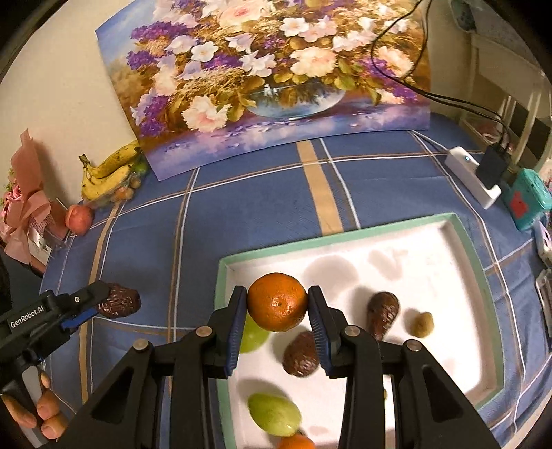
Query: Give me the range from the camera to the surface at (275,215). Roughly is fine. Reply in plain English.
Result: It's 27 cm away.
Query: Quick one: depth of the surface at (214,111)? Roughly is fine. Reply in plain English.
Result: Depth: 30 cm.
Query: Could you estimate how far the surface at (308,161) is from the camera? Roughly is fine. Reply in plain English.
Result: Depth: 31 cm.
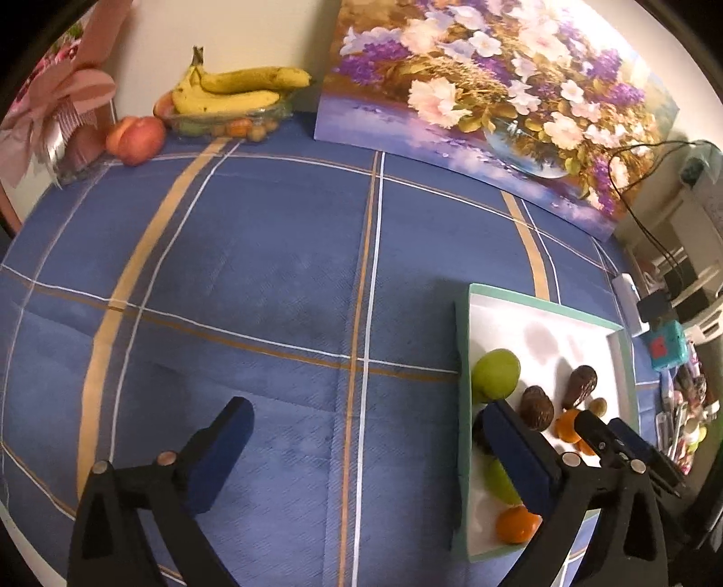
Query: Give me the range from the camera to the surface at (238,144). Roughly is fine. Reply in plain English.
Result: It's 29 cm away.
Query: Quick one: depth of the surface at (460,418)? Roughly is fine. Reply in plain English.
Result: Depth: 19 cm.
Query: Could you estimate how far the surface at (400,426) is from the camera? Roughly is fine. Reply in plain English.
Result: Depth: 19 cm.
